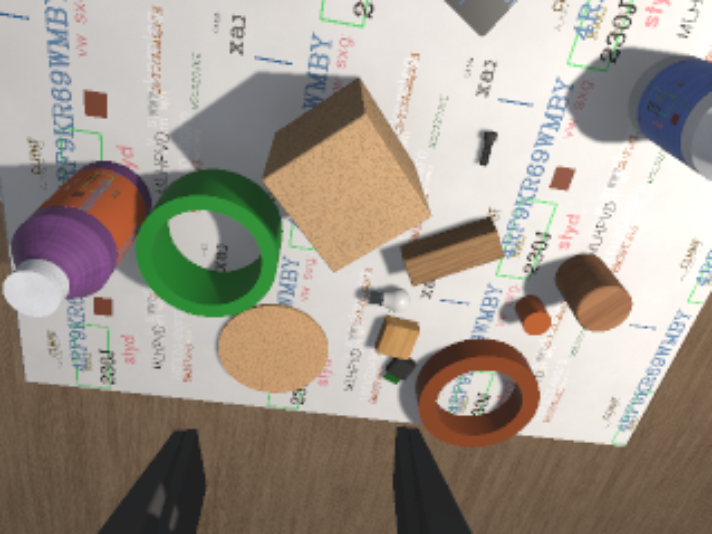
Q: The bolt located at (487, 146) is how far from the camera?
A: ~41.4 cm.
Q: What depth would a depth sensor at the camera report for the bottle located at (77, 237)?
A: ~33.9 cm.
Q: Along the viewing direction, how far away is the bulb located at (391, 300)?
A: ~46.6 cm.
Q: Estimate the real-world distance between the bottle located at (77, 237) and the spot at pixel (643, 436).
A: ~149.8 cm.
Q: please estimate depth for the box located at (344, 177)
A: ~33.3 cm.
